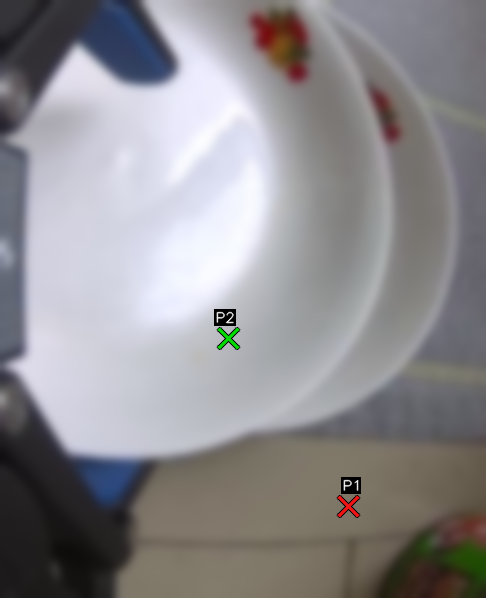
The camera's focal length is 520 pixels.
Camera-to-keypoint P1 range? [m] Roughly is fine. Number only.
0.22
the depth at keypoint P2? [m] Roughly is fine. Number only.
0.15
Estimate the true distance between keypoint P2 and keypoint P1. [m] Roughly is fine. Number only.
0.12
